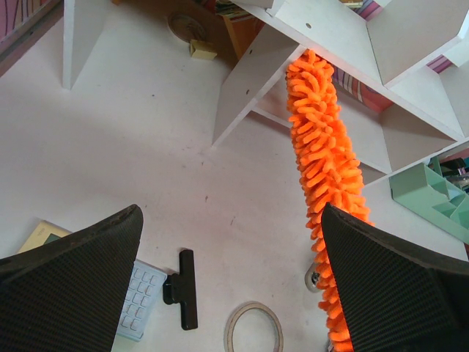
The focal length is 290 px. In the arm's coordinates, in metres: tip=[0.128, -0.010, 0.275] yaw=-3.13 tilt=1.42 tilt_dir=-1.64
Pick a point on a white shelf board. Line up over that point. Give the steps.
White shelf board: pixel (412, 33)
Where the gripper would land: (127, 284)
Gap right in the picture ≈ 0.240 m
Gap up in the picture ≈ 0.276 m
Picture right, in the arm's axes = (cos(yaw), sin(yaw)) = (cos(-3.13), sin(-3.13)) = (-1.000, -0.012)
Picture up, in the arm's axes = (-sin(yaw), cos(yaw)) = (0.012, -1.000)
Move = gap right × picture right + gap up × picture up = 0.240 × (-1.000, -0.012) + 0.276 × (0.012, -1.000) = (-0.237, -0.279) m
New position = tip + move = (0.128, -0.010) + (-0.237, -0.279) = (-0.109, -0.289) m
Length of the move = √((-0.237)² + (-0.279)²) = 0.366 m
Lined up to begin with (within 0.02 m)? 0.366 ≥ 0.02, so no
